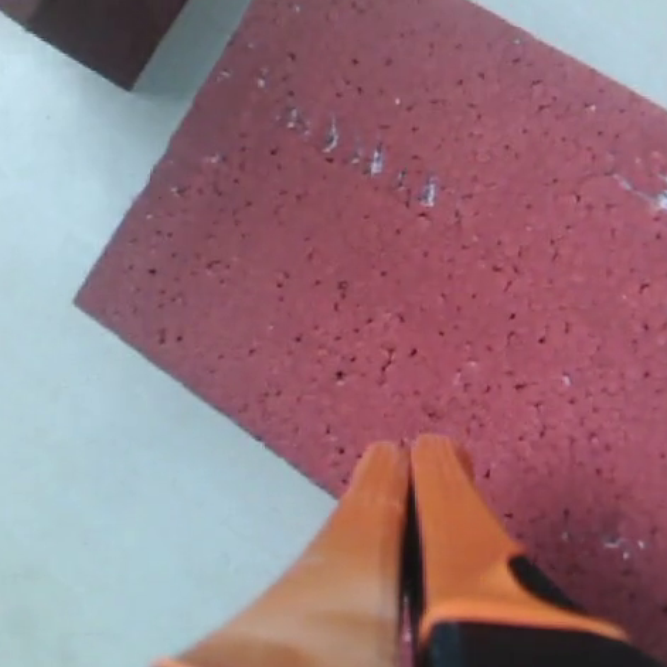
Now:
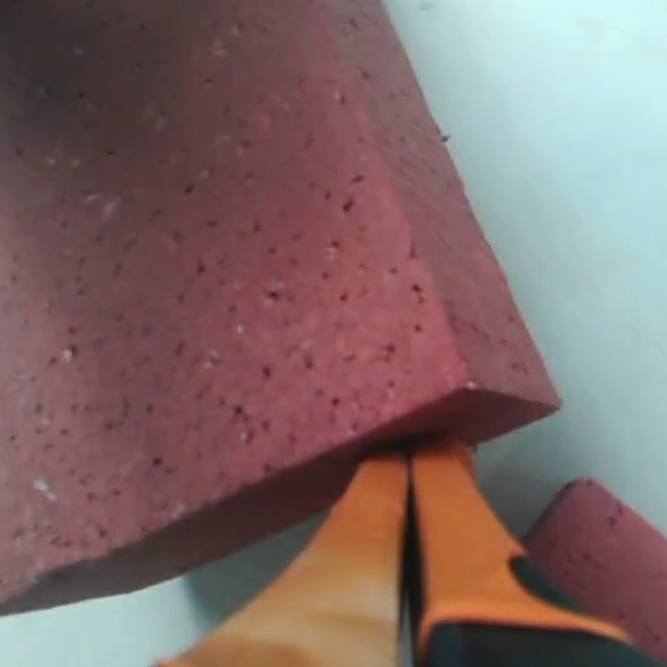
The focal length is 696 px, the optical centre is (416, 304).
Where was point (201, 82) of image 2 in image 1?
out of view
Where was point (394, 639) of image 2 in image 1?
on the gripper
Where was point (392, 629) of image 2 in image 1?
on the gripper
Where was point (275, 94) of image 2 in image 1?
out of view
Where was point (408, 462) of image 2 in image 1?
on the gripper
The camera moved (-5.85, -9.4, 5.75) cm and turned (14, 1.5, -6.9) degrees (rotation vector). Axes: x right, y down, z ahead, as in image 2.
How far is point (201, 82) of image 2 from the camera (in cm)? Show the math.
Match in image 1: out of view, so can't triangulate
Depth ≈ 13.0 cm
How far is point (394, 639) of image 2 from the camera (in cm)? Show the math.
Match in image 1: it moves with the camera, so can't triangulate
Depth ≈ 6.5 cm
